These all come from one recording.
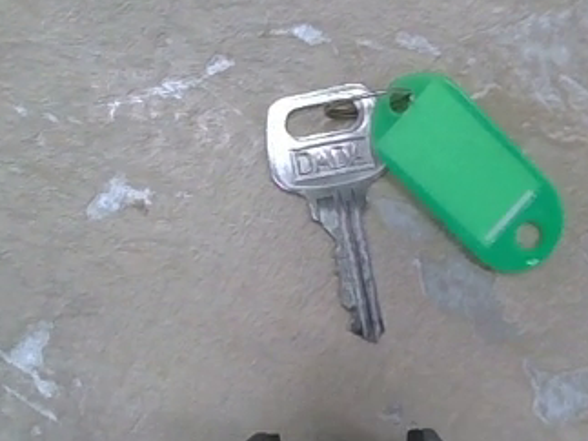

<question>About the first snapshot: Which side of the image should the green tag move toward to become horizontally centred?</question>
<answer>left</answer>
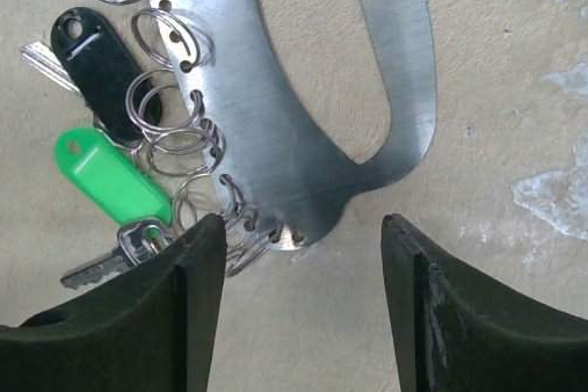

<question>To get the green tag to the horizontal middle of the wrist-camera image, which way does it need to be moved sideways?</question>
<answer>right</answer>
